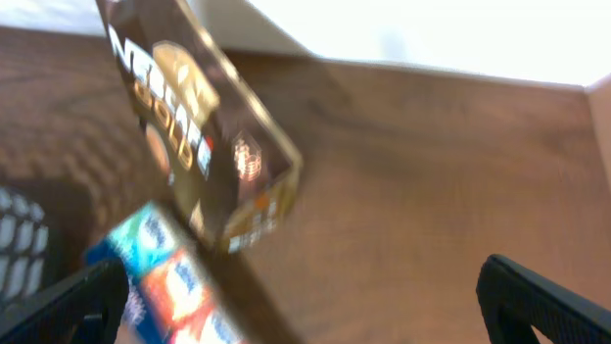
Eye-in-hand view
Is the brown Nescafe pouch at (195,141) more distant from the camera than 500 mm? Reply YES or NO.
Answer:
NO
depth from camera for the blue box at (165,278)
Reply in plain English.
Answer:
Its depth is about 272 mm.
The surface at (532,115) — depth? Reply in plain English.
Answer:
422 mm.
